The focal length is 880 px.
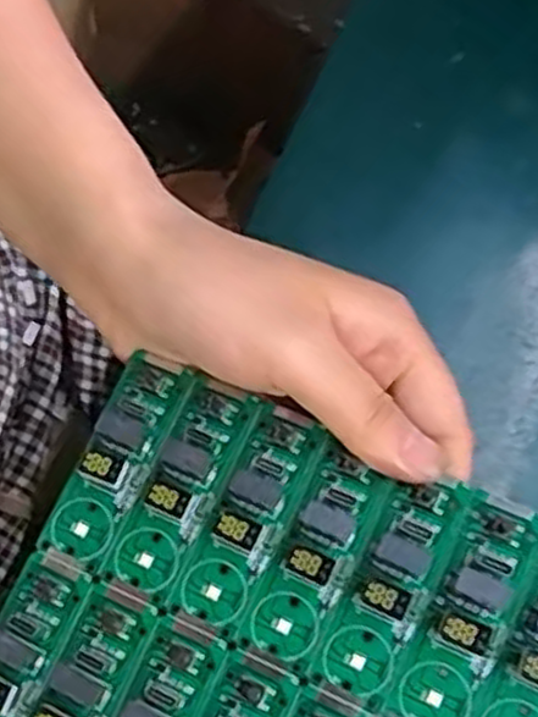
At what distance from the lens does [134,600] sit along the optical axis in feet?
0.800

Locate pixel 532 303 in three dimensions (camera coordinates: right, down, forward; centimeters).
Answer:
(9.8, -2.0, 35.0)

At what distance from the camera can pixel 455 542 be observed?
247mm

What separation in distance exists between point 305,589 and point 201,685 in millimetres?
39

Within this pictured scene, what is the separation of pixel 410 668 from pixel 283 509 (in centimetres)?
5.5

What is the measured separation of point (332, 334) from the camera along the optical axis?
0.247m

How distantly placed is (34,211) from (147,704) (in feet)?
0.500

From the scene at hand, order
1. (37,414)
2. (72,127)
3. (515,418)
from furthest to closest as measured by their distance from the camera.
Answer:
(37,414) > (515,418) > (72,127)

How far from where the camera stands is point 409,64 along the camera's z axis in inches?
14.14

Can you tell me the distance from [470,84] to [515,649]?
0.224 m

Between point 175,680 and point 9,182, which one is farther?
point 9,182

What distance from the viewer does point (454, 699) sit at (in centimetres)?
23.1

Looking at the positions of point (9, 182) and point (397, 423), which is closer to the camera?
point (397, 423)

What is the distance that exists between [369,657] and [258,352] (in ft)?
0.288

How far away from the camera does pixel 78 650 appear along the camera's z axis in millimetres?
239

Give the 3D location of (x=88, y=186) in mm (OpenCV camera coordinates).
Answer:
(-54, -50, 261)

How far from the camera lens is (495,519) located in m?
0.247

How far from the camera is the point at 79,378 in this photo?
0.416 meters

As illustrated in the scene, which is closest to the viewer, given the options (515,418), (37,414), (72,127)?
(72,127)

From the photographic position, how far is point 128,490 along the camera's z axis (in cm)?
25.6

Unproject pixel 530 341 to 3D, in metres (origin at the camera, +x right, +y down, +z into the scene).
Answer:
(0.096, -0.005, 0.344)

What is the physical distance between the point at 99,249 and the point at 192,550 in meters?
0.092
